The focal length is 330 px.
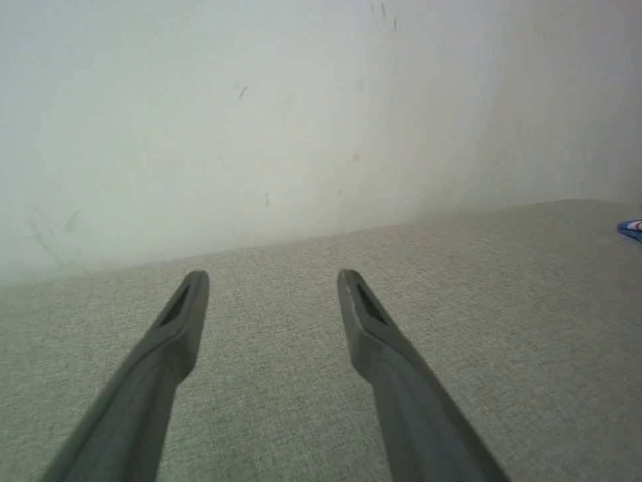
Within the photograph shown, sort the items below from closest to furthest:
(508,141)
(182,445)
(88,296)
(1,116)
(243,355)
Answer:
1. (182,445)
2. (243,355)
3. (88,296)
4. (1,116)
5. (508,141)

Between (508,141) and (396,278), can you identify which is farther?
(508,141)

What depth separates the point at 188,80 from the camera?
32.8 centimetres

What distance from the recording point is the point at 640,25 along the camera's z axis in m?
0.55

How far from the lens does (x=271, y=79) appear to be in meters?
0.36

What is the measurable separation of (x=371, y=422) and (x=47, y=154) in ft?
1.25

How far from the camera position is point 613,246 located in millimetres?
310

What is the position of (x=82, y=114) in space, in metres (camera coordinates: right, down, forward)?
(-0.240, -0.127, 0.303)

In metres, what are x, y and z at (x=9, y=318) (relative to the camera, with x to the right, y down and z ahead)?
(-0.218, 0.055, 0.206)

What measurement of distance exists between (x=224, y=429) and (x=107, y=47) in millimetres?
341

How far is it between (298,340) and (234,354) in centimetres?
3.9

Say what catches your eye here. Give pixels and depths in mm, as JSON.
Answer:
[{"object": "grey fabric tabletop", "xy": [527, 335], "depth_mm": 211}, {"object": "pale wall", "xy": [192, 120], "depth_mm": 350}]

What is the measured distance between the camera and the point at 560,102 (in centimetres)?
56.5

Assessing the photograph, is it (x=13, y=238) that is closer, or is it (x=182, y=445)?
(x=182, y=445)

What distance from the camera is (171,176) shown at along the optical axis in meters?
0.37

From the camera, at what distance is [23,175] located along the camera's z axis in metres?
0.31

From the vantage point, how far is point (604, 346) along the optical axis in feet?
0.68

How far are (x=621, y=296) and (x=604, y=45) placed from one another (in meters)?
0.52
